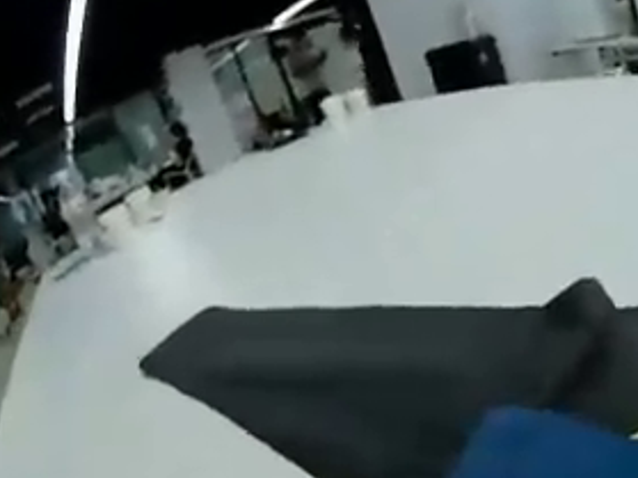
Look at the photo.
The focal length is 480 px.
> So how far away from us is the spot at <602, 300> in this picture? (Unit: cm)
Around 19.9 centimetres.
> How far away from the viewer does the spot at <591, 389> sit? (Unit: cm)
16.3 centimetres or so.
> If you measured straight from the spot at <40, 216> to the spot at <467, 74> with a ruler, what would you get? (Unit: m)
Approximately 5.862 metres.
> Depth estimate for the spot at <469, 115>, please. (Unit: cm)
That's 84.2 centimetres.
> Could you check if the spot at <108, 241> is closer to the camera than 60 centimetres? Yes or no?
no
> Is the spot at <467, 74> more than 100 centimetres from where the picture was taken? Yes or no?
yes
